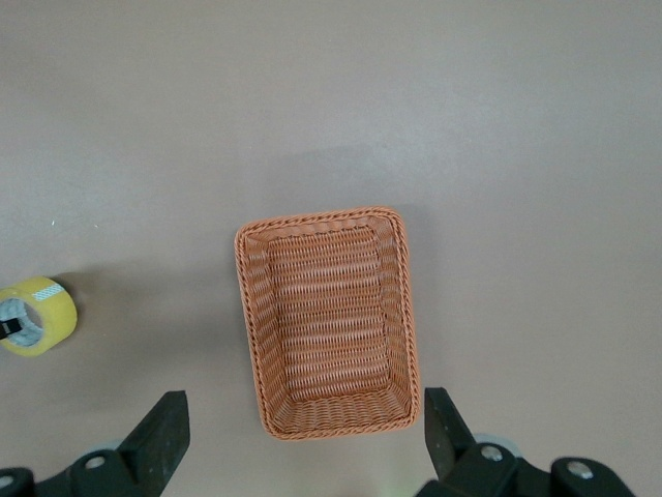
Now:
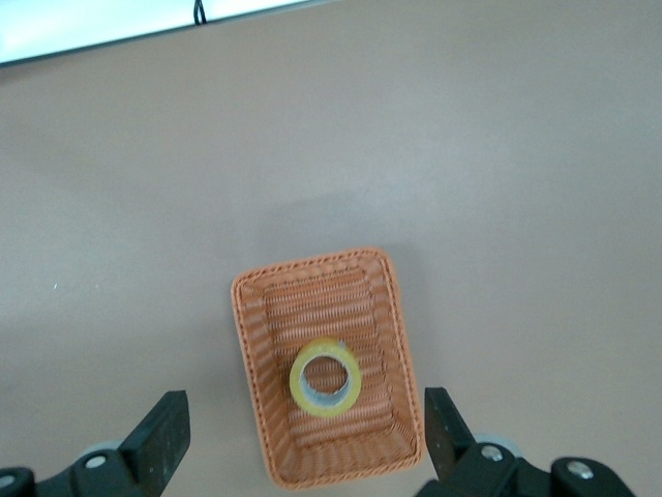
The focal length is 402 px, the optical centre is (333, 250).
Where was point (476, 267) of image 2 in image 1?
[490, 236]
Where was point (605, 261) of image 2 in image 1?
[625, 240]
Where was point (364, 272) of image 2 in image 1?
[373, 232]
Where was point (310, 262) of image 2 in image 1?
[319, 217]
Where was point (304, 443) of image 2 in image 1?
[299, 397]
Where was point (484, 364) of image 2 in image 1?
[486, 335]
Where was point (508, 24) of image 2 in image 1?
out of view
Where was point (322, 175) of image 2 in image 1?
[337, 125]
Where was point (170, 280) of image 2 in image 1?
[172, 225]
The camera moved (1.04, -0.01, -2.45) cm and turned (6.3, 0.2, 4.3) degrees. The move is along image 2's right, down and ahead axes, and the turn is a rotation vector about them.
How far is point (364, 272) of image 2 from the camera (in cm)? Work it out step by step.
Match in image 1: (373, 232)
Lens distortion: small
With the camera's turn undone = (373, 232) rotated by (-6.3, -0.2, -4.3) degrees = (372, 273)
Parallax in x = 372 − 364 = 8 px, too small to triangulate
Estimated depth ≈ 64.3 cm
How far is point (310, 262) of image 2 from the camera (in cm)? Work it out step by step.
Match in image 1: (319, 217)
Lens distortion: small
With the camera's turn undone = (319, 217) rotated by (-6.3, -0.2, -4.3) degrees = (317, 262)
Parallax in x = 317 − 310 = 7 px, too small to triangulate
Estimated depth ≈ 60.8 cm
